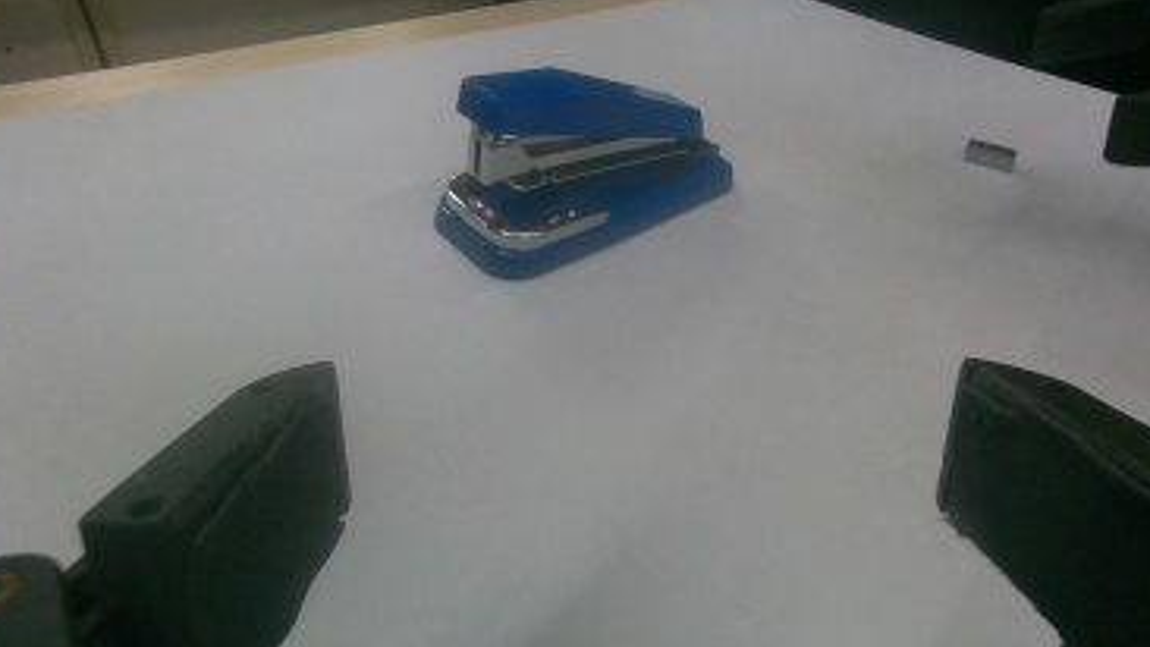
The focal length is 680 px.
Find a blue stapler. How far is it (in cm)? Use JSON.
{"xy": [598, 161], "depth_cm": 27.0}
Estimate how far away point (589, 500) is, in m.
0.182
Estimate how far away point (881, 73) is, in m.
0.452
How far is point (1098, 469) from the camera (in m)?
0.066
